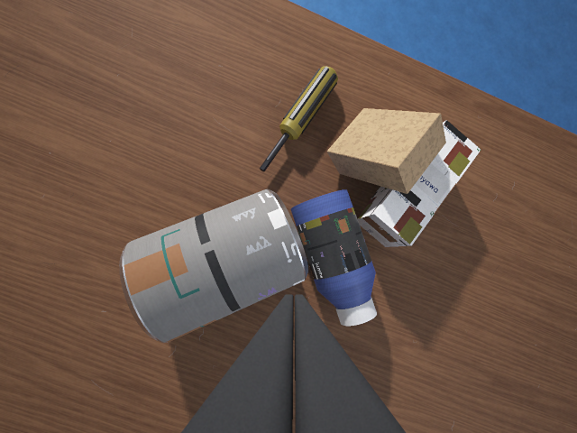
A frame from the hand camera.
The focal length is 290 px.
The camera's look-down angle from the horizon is 79 degrees.
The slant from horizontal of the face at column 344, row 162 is 90 degrees.
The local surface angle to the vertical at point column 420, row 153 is 49 degrees.
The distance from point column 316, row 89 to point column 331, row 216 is 12 cm.
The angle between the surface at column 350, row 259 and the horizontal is 3 degrees.
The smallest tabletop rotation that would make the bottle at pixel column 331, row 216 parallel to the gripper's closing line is 72 degrees.
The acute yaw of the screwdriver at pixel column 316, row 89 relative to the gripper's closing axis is 57 degrees.
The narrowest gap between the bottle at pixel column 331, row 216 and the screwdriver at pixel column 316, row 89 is 4 cm.
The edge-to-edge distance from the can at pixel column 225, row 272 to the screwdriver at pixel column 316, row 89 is 3 cm.
